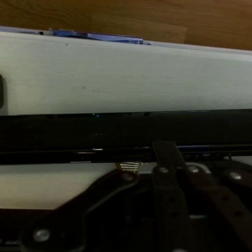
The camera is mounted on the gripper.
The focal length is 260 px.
The spot at pixel (181, 205) appears at a camera distance of 94 mm.
Looking at the spot at pixel (12, 109) and the spot at pixel (245, 149), the one further back is the spot at pixel (12, 109).
As the crow flies, the spot at pixel (79, 94) to the white table at pixel (103, 75) is 50 mm.
distance from the spot at pixel (156, 188) to the spot at pixel (12, 109) is roughly 379 mm
Behind the spot at pixel (156, 188), at a greater camera distance, sits the white table at pixel (103, 75), by 298 mm.
In this photo, of the spot at pixel (37, 169) and the spot at pixel (20, 16), the one closer to the camera is the spot at pixel (37, 169).
The range from the camera to the spot at pixel (79, 94) is 415 mm.
